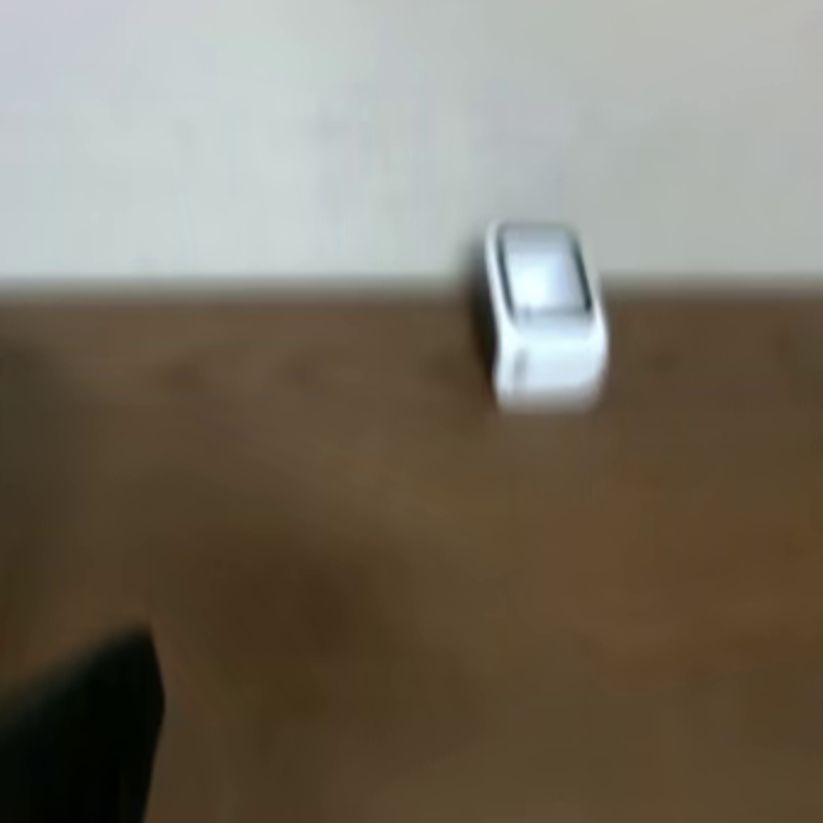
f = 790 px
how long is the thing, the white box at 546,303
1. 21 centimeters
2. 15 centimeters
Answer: 2. 15 centimeters
